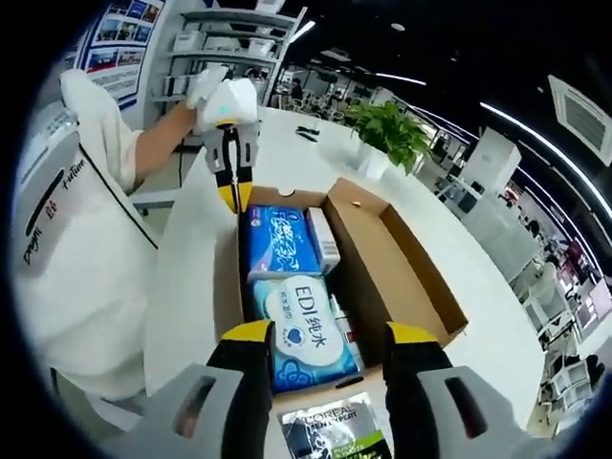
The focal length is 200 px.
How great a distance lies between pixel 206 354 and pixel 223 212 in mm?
267

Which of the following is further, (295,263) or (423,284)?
(423,284)

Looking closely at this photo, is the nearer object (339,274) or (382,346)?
(382,346)

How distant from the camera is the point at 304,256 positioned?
0.895 ft

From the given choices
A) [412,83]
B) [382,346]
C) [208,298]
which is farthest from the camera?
[412,83]

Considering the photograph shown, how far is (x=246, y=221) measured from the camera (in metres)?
0.293

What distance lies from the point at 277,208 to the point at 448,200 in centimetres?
459.6

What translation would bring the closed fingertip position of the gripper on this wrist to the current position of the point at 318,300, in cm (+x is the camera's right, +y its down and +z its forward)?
(-1.6, 2.1, 9.2)

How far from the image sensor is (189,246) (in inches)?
10.97

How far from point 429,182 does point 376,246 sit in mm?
5255

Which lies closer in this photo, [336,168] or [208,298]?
[208,298]

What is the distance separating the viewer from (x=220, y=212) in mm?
359

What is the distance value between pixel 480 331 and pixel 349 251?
1.431 ft

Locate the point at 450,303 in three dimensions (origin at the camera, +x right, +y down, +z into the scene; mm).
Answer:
(213, 117, 272)

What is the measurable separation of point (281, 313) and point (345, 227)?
159 millimetres

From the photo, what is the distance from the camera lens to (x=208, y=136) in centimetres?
21.8

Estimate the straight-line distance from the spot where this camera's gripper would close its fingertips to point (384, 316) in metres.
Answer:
0.109

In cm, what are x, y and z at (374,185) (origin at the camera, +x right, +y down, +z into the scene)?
(20.1, -18.4, 75.3)

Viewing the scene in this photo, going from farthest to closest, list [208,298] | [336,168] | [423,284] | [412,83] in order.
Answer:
1. [412,83]
2. [336,168]
3. [423,284]
4. [208,298]

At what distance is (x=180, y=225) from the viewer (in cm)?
29.8

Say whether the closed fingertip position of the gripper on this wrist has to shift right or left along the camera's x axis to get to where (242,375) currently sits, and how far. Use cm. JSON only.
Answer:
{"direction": "left", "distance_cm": 4.0}

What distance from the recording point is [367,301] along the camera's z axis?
237mm

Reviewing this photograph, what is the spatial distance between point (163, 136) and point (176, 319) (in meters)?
0.277

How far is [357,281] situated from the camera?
10.20 inches

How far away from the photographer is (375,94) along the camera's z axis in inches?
169.90

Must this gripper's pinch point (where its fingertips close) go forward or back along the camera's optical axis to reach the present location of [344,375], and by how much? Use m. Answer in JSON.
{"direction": "forward", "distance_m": 0.046}

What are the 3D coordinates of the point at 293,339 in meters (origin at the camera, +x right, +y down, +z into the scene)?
(-0.029, 0.104, 0.177)
